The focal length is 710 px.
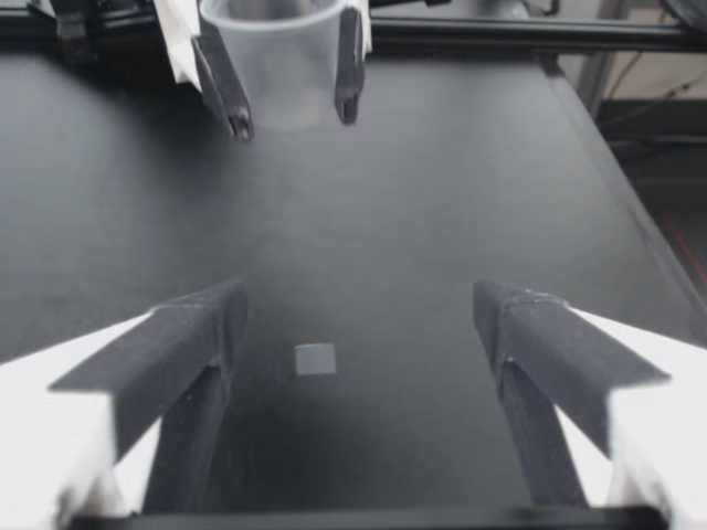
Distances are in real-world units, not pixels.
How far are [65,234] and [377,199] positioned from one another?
0.569ft

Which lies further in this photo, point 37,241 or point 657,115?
point 657,115

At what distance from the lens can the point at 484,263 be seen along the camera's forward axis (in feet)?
1.25

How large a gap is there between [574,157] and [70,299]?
1.030 feet

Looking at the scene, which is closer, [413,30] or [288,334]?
[288,334]

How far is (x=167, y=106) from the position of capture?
0.47 meters

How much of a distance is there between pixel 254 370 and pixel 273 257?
7.5 centimetres

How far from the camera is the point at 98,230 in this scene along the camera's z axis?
1.259 ft

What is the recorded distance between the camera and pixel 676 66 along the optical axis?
4.503 feet

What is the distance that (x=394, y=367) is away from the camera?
0.33 m

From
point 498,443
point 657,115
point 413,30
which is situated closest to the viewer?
point 498,443

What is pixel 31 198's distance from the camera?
400mm

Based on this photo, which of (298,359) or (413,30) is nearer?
(298,359)

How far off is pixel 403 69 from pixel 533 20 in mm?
129

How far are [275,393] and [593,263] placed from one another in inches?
7.44

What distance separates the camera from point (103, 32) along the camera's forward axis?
496mm

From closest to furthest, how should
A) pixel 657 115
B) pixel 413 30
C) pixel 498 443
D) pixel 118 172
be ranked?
1. pixel 498 443
2. pixel 118 172
3. pixel 413 30
4. pixel 657 115

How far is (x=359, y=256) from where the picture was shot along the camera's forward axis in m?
0.38

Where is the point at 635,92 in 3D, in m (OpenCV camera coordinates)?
(0.515, -0.335, 1.393)

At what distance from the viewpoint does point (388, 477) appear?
28.8 cm

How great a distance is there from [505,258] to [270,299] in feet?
0.42

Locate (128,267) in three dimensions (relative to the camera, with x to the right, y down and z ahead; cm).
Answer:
(-12.8, 0.3, 36.5)

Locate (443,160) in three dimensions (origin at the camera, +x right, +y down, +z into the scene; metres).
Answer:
(0.043, -0.064, 0.449)
